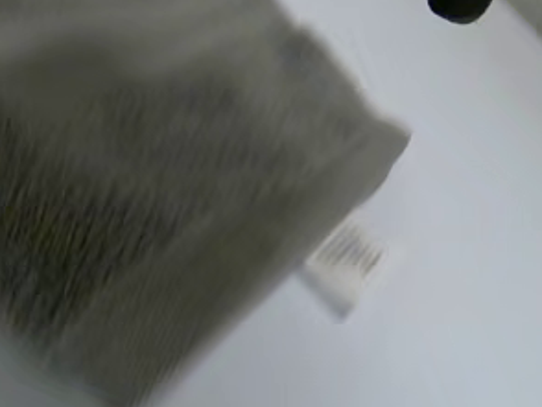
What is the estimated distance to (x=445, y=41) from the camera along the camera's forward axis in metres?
0.471

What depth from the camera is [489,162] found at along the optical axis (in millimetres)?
402

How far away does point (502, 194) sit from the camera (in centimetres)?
39.0

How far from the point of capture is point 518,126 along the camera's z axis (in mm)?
465

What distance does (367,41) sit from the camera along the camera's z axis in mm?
396

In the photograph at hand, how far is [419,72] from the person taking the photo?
41.4 cm

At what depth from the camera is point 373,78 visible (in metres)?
0.374

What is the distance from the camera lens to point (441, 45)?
462 millimetres

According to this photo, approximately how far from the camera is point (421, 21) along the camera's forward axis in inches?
18.28
